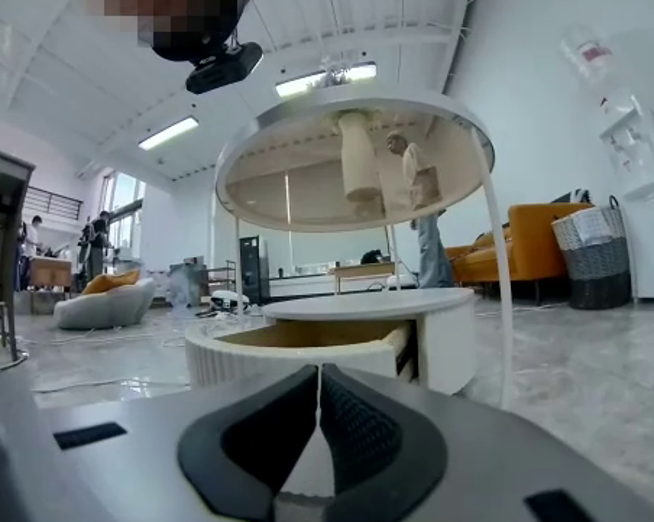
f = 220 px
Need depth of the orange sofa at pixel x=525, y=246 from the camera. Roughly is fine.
0.9 metres
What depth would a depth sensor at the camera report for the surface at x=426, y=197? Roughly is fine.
0.5 metres
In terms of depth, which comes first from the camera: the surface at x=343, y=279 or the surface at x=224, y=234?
the surface at x=343, y=279
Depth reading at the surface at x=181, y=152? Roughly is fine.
3.3 metres
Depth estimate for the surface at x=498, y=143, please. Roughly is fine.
1.7 metres
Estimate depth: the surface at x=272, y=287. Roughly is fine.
3.6 metres
